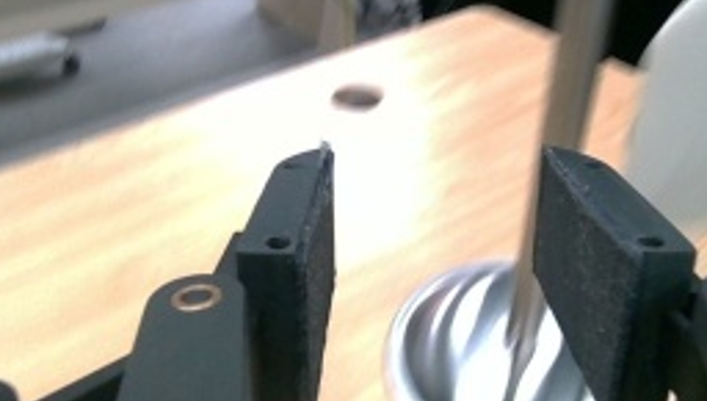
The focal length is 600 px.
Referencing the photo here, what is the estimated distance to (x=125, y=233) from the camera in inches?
17.00

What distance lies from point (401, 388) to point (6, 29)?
1281mm

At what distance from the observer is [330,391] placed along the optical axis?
0.332m

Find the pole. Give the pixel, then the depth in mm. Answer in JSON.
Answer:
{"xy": [589, 40], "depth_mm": 207}

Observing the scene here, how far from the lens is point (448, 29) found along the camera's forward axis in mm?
674

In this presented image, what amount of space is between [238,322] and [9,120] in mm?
1792

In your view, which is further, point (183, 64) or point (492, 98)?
point (183, 64)

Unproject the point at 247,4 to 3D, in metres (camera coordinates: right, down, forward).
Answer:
(-0.381, -0.705, 2.128)

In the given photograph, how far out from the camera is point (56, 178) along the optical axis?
1.583ft

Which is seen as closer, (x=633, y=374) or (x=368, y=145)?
(x=633, y=374)

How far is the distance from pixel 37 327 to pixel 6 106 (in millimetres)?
1528

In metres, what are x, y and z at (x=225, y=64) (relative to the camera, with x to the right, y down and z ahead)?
(-0.384, -0.407, 1.791)

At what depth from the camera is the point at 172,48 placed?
1881mm

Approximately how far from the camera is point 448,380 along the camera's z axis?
1.069 feet

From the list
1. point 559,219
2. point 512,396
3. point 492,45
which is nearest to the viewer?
point 559,219

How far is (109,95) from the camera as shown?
168.0 centimetres

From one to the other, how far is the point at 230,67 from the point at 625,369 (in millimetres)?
1800

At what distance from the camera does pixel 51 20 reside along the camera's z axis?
129.3 centimetres
